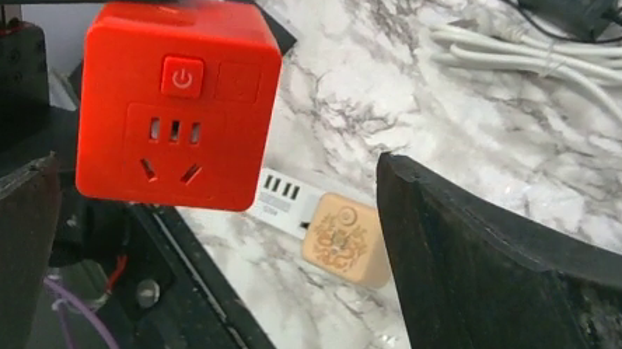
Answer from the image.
### Does a forward translation of 10 inches carry the gripper's fingertips past the point level with the white power strip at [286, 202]? True or false?
true

### In reach or out of reach: with a 7 inches straight-line reach from the fingertips, is the beige cube plug within reach? True or false?
false

### Is the white power strip currently left of the gripper? True or false?
false

